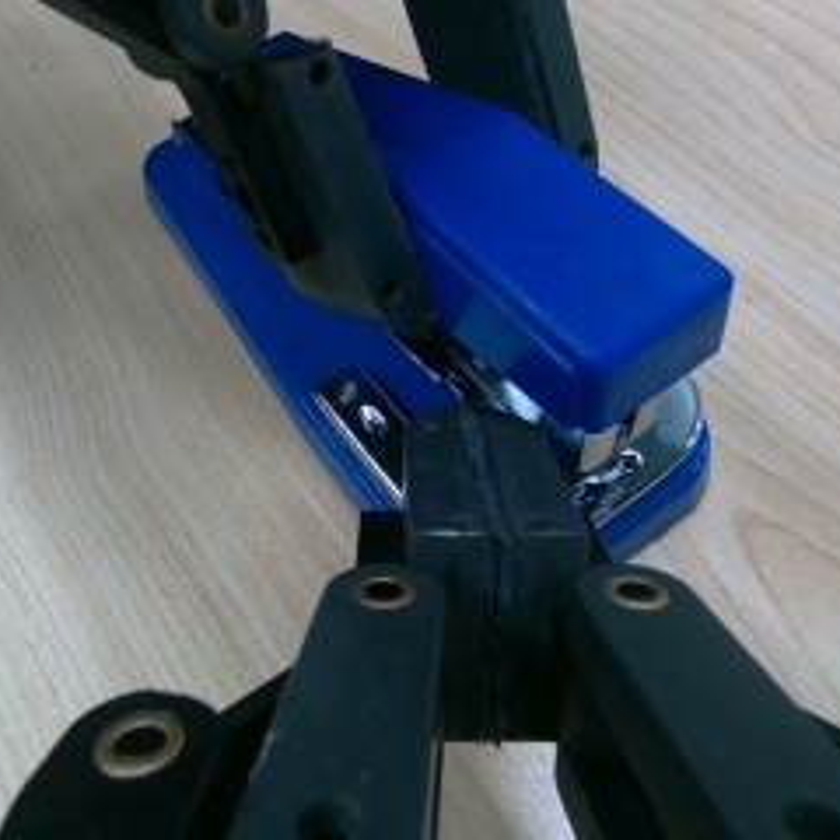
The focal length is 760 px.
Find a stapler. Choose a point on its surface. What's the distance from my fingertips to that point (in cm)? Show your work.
Where the fingertips would meet: at (461, 464), depth ≈ 11.2 cm
Stapler: at (435, 271), depth ≈ 9.6 cm
Ahead = object depth − fingertip depth = 9.6 − 11.2 = -1.6 cm
Right of the fingertips ≈ -0.4 cm
Down from the fingertips ≈ -2.5 cm
Total distance = √(ahead² + right² + down²) = √((-1.6)² + (-0.4)² + (-2.5)²) = 3.0 cm
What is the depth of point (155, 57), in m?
0.082
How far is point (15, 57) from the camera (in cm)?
21.5
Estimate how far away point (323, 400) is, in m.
0.130
